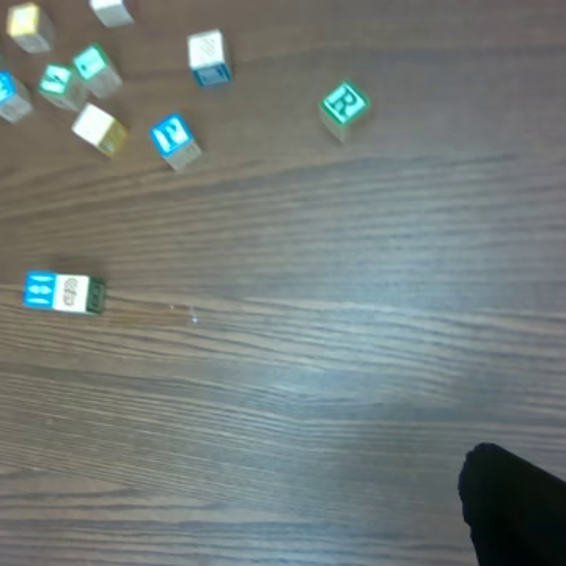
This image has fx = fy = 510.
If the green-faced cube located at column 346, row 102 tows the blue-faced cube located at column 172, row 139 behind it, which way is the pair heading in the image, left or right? right
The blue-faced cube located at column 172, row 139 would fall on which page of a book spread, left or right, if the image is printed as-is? left
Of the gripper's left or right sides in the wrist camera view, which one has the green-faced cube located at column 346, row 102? right
